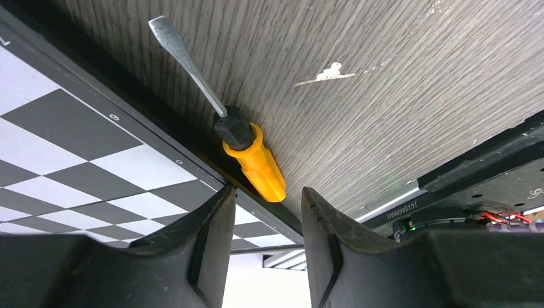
> What's the distance to point 184,178 from the camera position in inches?
5.6
> In the actual world, point 145,156 is how far from point 480,81 in inches?
5.7
> Depth of point 185,157 from the viewer in inches?
4.9
